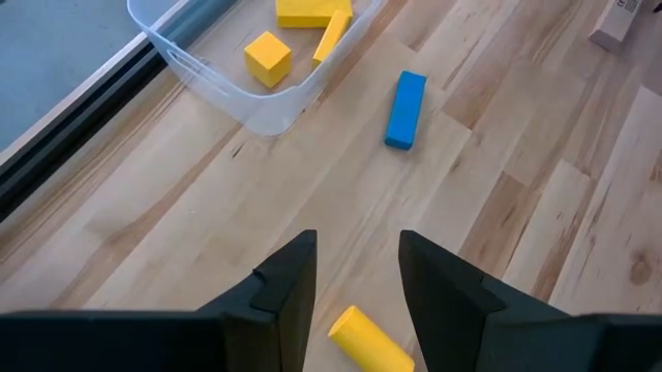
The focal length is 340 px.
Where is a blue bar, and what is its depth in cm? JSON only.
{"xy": [404, 109], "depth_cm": 31.0}
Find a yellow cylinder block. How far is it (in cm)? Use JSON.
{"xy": [367, 341], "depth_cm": 23.8}
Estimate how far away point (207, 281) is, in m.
0.262
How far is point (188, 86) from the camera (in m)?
0.302
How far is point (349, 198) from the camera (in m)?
0.294
